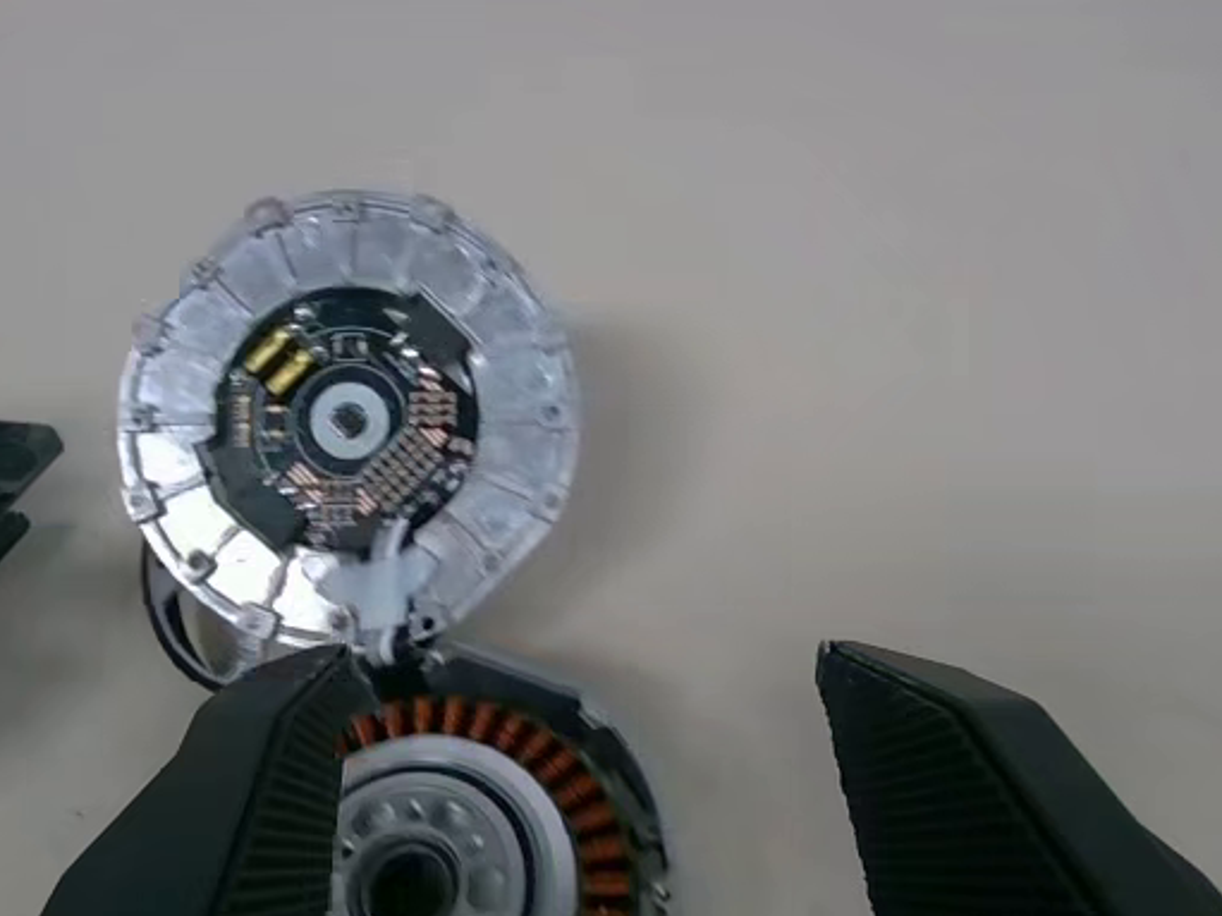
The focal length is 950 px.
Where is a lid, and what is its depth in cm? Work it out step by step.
Position in the image: (350, 405)
Edges: (182, 588), (510, 259)
Size in pixels = √((510 − 182)² + (588 − 259)²) = 465 px
Real size ≈ 8.8 cm
Depth = focal length × real size ÷ size in pixels = 950 × 8.8 ÷ 465 = 18.0 cm
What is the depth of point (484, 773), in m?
0.166
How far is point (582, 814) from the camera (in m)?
0.159
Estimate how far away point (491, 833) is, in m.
0.158
